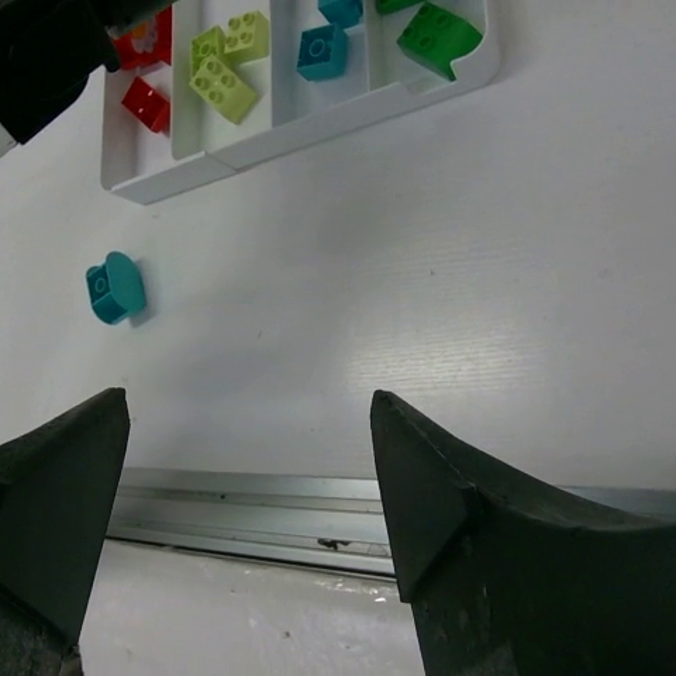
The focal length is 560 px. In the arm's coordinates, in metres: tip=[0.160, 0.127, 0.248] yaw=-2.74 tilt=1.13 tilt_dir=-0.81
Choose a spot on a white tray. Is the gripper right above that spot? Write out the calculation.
White tray: at (358, 92)
Spot straight below the gripper: (496, 410)
Gap right in the picture ≈ -0.086 m
Gap up in the picture ≈ 0.238 m
Picture right, in the arm's axes = (cos(yaw), sin(yaw)) = (cos(-2.74), sin(-2.74)) = (-0.920, -0.391)
Picture up, in the arm's axes = (-sin(yaw), cos(yaw)) = (0.391, -0.920)
Move = gap right × picture right + gap up × picture up = -0.086 × (-0.920, -0.391) + 0.238 × (0.391, -0.920) = (0.172, -0.185) m
New position = tip + move = (0.160, 0.127) + (0.172, -0.185) = (0.332, -0.058) m
Length of the move = √(0.172² + (-0.185)²) = 0.253 m
Lined up (within 0.02 m)? 0.253 ≥ 0.02, so no
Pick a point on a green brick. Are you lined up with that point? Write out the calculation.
Green brick: at (223, 90)
Spot straight below the gripper: (496, 410)
Gap right in the picture ≈ -0.192 m
Gap up in the picture ≈ 0.262 m
Picture right, in the arm's axes = (cos(yaw), sin(yaw)) = (cos(-2.74), sin(-2.74)) = (-0.920, -0.391)
Picture up, in the arm's axes = (-sin(yaw), cos(yaw)) = (0.391, -0.920)
Move = gap right × picture right + gap up × picture up = -0.192 × (-0.920, -0.391) + 0.262 × (0.391, -0.920) = (0.279, -0.166) m
New position = tip + move = (0.160, 0.127) + (0.279, -0.166) = (0.439, -0.039) m
Length of the move = √(0.279² + (-0.166)²) = 0.325 m
Lined up (within 0.02 m)? 0.325 ≥ 0.02, so no
